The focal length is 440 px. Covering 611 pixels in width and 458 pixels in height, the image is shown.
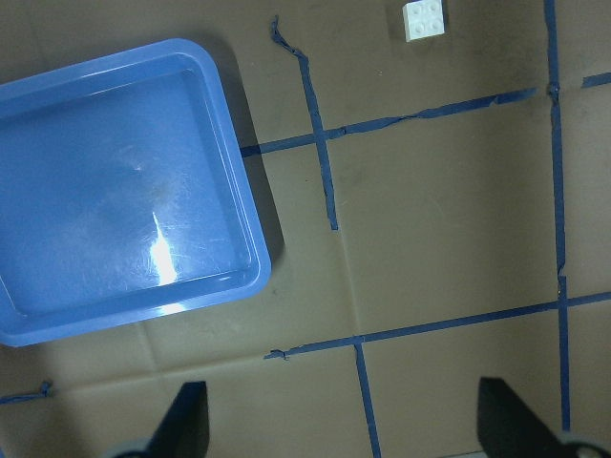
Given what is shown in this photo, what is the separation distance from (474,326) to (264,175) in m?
0.299

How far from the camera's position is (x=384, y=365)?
0.534 m

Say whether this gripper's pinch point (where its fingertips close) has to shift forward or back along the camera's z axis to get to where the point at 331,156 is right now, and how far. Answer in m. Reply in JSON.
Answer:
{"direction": "forward", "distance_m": 0.303}

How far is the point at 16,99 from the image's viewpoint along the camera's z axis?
42.4 centimetres

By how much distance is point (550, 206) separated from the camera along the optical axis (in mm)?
475

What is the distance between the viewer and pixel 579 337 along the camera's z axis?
1.706 feet

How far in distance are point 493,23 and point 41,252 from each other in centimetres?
53.1

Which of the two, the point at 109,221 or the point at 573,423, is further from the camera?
the point at 573,423

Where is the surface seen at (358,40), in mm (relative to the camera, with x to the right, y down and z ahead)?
(49, -183, 431)

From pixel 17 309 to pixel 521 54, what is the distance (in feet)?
2.018

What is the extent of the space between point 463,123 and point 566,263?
20.0 centimetres

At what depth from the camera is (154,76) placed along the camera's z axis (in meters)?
0.438

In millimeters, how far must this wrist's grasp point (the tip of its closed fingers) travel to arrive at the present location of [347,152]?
333

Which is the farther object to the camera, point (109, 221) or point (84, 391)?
point (84, 391)

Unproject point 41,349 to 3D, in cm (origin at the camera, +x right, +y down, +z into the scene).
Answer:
(-32.1, 14.6, 53.3)

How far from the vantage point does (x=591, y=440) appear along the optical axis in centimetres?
56.3

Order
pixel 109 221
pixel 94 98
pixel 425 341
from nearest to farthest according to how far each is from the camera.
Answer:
pixel 94 98
pixel 109 221
pixel 425 341

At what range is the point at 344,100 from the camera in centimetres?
44.7

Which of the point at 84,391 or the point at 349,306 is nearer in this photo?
the point at 349,306

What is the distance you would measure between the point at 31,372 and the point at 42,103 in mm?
327

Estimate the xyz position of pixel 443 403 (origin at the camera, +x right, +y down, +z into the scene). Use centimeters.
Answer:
(16.8, 21.5, 54.9)

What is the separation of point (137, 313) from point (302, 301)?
0.598 feet

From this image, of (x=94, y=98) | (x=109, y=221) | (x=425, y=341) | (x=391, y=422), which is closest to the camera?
(x=94, y=98)

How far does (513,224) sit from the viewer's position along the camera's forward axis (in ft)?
1.580

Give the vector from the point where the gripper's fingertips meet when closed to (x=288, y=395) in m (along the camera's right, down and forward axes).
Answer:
(-0.035, 0.148, 0.388)

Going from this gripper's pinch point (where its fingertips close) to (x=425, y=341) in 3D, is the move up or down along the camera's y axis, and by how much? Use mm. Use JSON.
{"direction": "down", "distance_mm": 75}

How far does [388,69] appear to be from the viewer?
17.24 inches
